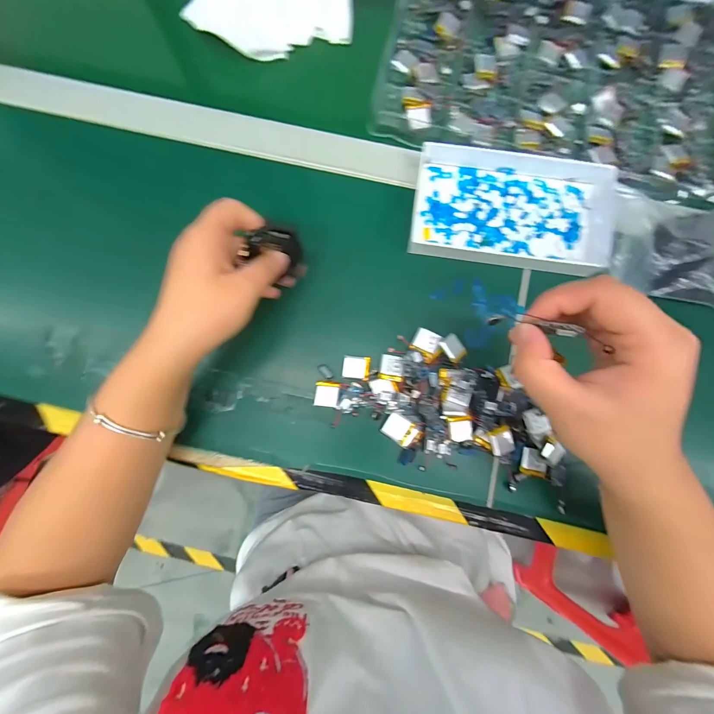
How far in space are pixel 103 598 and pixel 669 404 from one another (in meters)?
0.354

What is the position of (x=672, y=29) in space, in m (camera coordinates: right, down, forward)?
(0.337, -0.350, 0.351)

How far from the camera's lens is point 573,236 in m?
0.317

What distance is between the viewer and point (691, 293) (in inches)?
11.92

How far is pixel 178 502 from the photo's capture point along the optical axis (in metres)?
1.001

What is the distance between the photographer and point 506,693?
186mm

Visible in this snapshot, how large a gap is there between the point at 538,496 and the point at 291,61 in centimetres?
52.1

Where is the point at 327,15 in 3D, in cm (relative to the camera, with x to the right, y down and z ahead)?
(-3.2, -36.5, 35.1)

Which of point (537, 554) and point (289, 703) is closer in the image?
point (289, 703)

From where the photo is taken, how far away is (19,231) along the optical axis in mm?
444

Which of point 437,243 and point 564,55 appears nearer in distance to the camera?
point 437,243

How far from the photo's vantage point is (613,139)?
331mm

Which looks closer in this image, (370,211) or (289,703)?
(289,703)

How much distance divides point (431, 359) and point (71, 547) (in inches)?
11.70

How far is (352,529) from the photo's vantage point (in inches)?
13.90

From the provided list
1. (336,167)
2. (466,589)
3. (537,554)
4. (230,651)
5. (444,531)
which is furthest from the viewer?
(537,554)

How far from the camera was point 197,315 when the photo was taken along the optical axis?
0.726 feet

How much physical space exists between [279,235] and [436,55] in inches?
11.33

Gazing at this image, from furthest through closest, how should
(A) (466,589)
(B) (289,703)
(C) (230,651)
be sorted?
(A) (466,589) → (C) (230,651) → (B) (289,703)

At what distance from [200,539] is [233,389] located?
0.946 meters

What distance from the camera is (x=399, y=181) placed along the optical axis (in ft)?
1.075

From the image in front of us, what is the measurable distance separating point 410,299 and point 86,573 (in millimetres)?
333

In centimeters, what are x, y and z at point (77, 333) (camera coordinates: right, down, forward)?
(-26.7, -2.2, 31.4)
